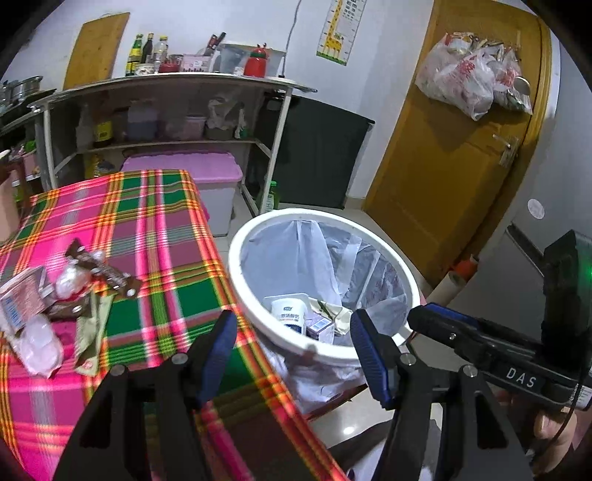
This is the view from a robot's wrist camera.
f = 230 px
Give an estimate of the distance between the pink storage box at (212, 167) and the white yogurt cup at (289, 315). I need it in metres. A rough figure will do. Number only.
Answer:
0.81
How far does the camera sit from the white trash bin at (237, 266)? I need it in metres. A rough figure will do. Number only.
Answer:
0.23
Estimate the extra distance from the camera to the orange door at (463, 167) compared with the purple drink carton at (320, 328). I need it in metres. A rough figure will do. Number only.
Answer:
0.59
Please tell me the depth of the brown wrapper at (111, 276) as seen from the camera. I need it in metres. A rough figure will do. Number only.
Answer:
0.16
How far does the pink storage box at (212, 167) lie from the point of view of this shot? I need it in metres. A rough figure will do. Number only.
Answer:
0.87
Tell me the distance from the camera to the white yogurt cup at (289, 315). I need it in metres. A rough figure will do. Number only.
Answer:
0.28
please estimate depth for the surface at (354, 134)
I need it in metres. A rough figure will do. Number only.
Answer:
1.23
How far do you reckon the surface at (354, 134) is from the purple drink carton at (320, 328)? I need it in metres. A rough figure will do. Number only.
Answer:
1.30
